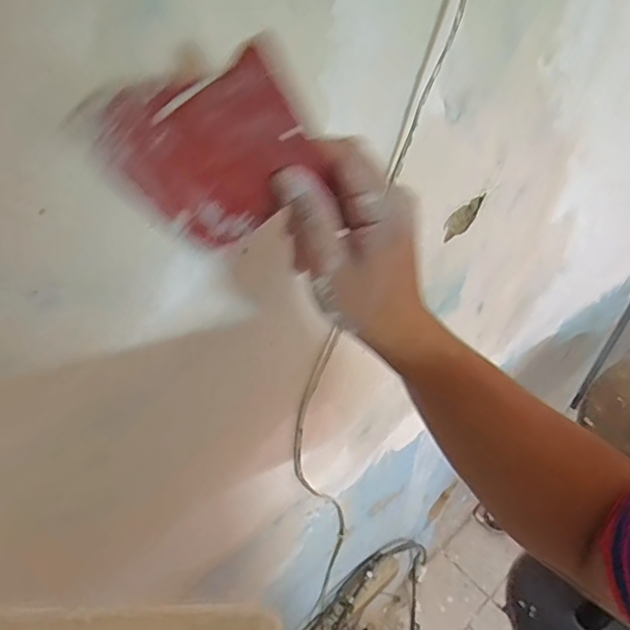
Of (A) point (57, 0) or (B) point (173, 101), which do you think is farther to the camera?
(B) point (173, 101)

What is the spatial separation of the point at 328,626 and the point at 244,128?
3.634ft

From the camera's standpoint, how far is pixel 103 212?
0.989 ft

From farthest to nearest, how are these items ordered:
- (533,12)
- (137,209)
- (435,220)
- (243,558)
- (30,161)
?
(243,558) → (435,220) → (533,12) → (137,209) → (30,161)

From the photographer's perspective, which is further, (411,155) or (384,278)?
(411,155)

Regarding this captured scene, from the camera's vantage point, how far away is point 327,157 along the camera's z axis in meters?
0.299

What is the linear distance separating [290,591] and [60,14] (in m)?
1.013

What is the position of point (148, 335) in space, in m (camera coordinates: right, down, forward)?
(-0.117, 0.015, 0.383)

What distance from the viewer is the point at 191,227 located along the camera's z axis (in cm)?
34.4

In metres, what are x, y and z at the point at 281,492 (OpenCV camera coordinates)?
(-0.041, 0.220, 0.676)

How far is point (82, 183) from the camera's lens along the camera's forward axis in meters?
0.283

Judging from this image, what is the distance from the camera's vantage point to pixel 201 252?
0.366 meters

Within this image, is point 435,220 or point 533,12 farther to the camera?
point 435,220

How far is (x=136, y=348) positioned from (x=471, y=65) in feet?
1.179

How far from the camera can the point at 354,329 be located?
0.337 metres

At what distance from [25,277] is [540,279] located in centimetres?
85.2

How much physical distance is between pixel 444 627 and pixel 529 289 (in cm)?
110.6

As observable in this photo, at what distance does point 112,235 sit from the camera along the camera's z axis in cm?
31.4

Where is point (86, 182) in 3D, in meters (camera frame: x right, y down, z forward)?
(-0.119, -0.069, 0.285)

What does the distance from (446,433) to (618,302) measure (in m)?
1.520

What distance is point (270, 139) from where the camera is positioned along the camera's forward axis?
0.293m

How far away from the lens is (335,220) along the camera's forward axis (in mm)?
314

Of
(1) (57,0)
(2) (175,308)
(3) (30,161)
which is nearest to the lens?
(1) (57,0)
